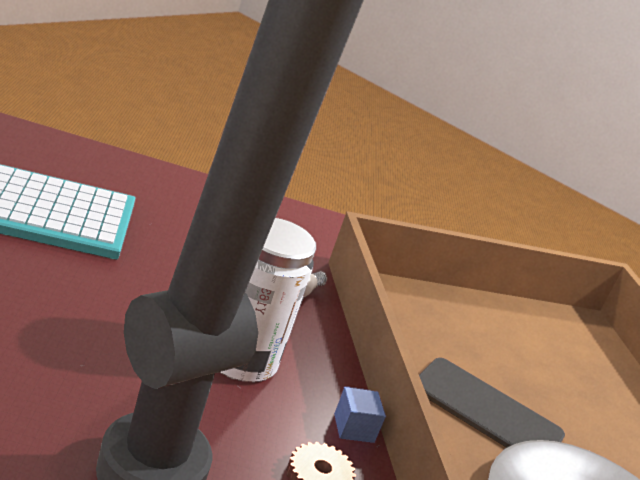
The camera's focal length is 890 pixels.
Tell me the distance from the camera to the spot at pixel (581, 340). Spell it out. One thousand one hundred twenty-four millimetres.
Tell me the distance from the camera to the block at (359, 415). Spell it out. Eight hundred nineteen millimetres.
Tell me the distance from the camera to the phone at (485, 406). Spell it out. Nine hundred twenty-five millimetres.
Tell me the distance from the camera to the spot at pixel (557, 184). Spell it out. Four thousand two hundred thirteen millimetres.
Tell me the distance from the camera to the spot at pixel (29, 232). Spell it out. Nine hundred fifty-two millimetres.
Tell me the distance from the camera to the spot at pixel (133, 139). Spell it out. Three thousand two hundred eighty-one millimetres.
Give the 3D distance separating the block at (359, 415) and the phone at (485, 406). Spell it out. One hundred seventy-two millimetres.
